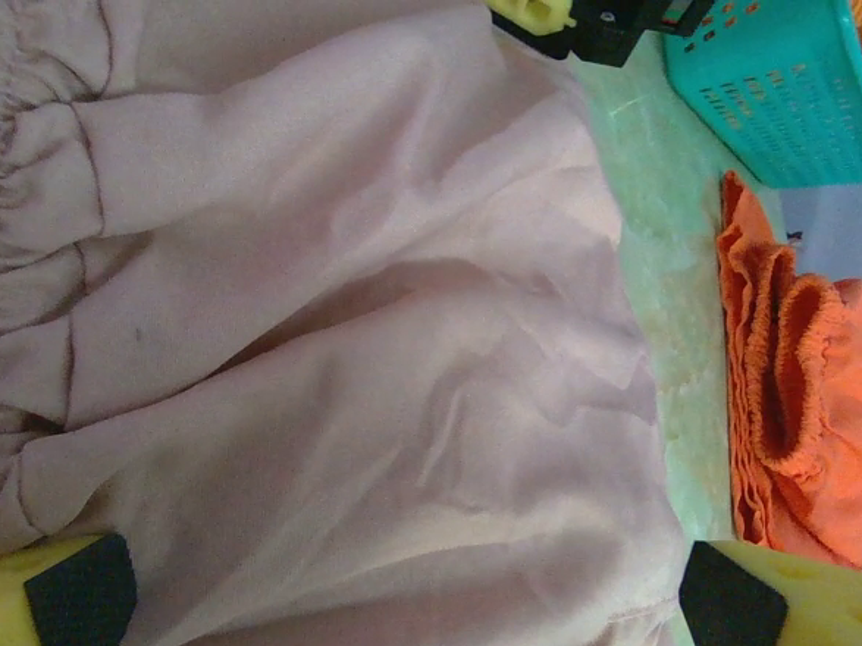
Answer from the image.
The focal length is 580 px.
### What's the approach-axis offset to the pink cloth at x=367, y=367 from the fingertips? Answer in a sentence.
Along the gripper's pointing direction, the pink cloth at x=367, y=367 lies ahead of the fingertips by 0.03 m.

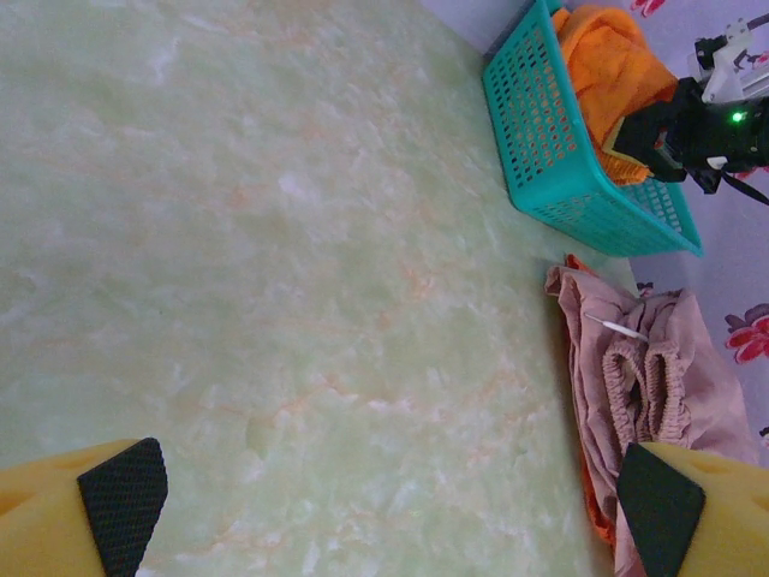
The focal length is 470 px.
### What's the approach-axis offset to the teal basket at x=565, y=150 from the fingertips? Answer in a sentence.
Along the gripper's pointing direction, the teal basket at x=565, y=150 lies ahead of the fingertips by 0.39 m.

